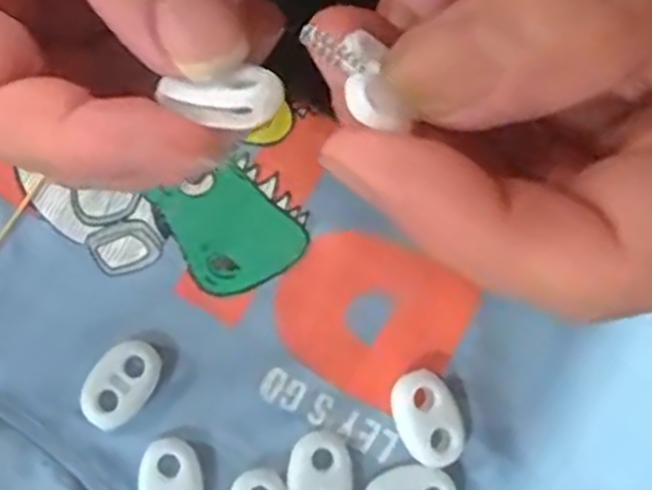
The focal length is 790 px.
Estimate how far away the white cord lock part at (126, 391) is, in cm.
19.5
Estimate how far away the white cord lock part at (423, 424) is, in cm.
19.0
